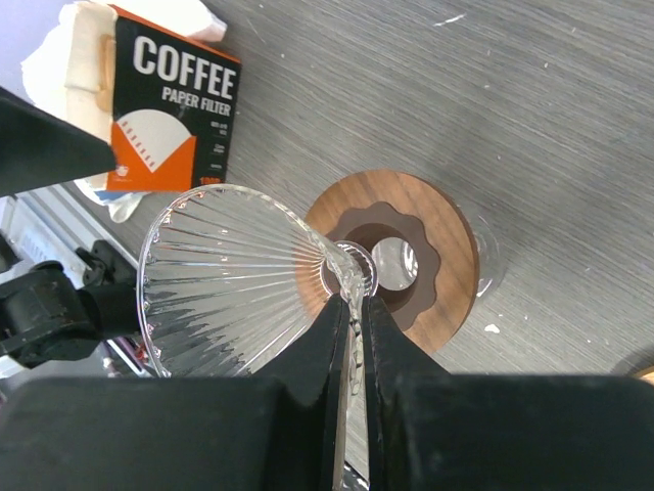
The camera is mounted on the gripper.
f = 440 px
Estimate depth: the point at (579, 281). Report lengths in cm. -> Roughly 29.8 cm.
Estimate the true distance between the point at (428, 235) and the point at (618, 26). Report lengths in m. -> Roughly 0.214 m.
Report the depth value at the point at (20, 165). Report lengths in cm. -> Roughly 22.2 cm.
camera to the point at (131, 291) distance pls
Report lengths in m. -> Roughly 0.526 m.
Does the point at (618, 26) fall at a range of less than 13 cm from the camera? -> No.
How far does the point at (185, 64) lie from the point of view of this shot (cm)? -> Roughly 39.0 cm.
